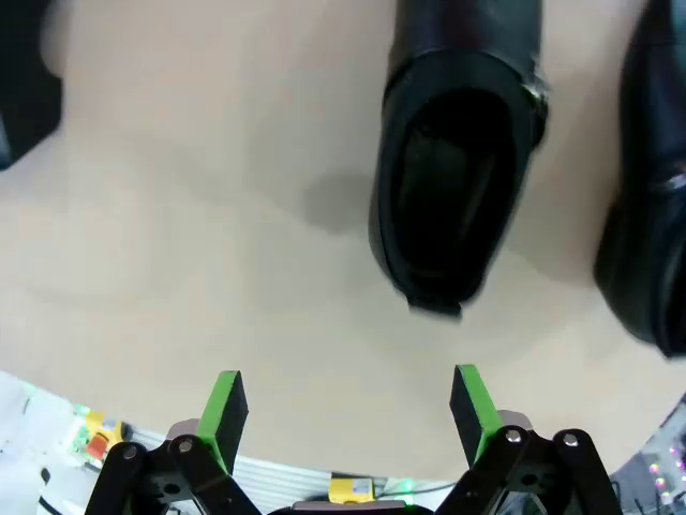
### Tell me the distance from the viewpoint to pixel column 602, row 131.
21.7 cm

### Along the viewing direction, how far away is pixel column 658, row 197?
17.9 cm

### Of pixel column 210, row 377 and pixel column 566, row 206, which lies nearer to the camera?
pixel column 566, row 206

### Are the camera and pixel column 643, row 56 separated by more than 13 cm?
yep

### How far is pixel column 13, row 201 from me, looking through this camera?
28.0 cm

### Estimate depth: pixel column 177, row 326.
32.8 cm

